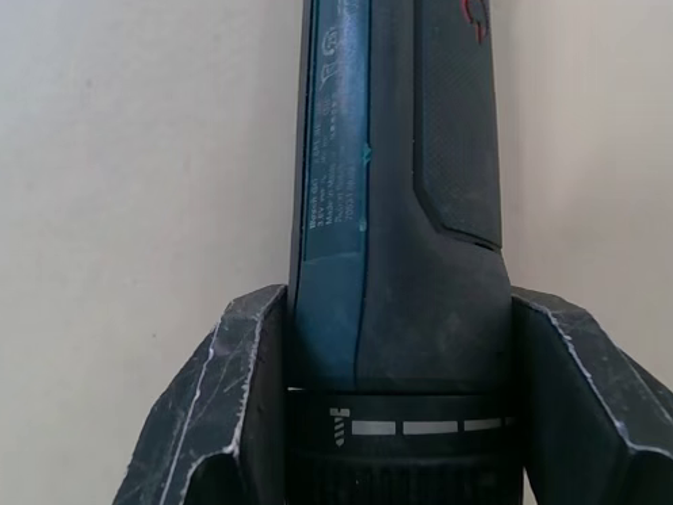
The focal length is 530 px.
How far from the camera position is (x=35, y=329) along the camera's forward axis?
11.1 centimetres

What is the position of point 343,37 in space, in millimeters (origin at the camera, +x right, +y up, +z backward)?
(1, 36, -87)

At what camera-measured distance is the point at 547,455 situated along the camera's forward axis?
0.246ft

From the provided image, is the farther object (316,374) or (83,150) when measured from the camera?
(83,150)

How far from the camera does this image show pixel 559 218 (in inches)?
4.14

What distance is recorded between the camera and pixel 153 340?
0.107 m

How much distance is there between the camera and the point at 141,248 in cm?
11.2

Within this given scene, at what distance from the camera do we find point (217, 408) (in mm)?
64

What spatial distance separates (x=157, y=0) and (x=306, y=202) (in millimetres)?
75

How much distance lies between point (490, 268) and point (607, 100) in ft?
0.182

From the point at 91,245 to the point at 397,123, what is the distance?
71mm

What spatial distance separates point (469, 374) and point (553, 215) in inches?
1.79

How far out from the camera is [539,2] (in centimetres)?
11.6

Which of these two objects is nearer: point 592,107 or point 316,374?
point 316,374

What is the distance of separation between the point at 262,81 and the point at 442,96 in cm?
4.9

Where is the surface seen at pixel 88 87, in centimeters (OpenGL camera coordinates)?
(-5.7, 3.8, -12.3)

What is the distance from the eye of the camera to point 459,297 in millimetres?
78

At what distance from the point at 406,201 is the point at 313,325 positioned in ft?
0.075

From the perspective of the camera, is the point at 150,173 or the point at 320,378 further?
the point at 150,173

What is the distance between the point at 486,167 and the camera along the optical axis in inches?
3.41

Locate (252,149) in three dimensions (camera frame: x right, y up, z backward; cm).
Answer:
(-1.8, 2.2, -11.4)
